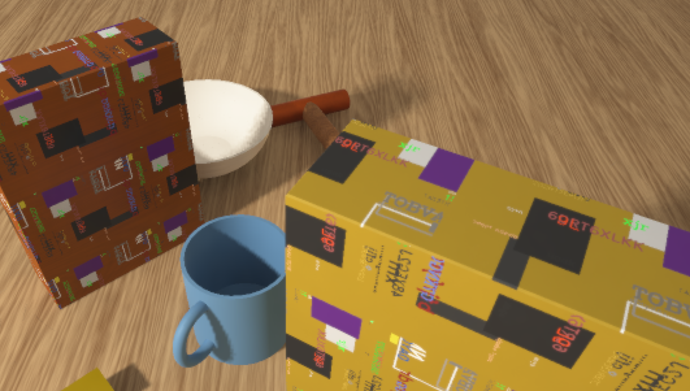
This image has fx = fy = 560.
### Could you estimate how far the mug located at (233, 270) is from the camera (centimeters)? Tell me briefly.
About 50.9 centimeters from the camera.

### what depth is the box located at (87, 152) at
In centimeters, please. Tell me briefly.
42.5 centimeters.

### If I'm looking through this camera, how far away is point (389, 227) (centimeters)? Tell me briefly.
Roughly 20.5 centimeters from the viewpoint.

### How far back from the lens is point (3, 340) (centimeters)? Answer in a sentence.
The depth is 46.2 centimeters.

### How far off is point (269, 87) from whoever took this picture (centimeters)? Tell me briefly.
Maybe 78.0 centimeters.

### Give me the difference in range between point (221, 4) and point (263, 126), the first being farther. In centimeters, please. Tell me briefly.
By about 29.9 centimeters.

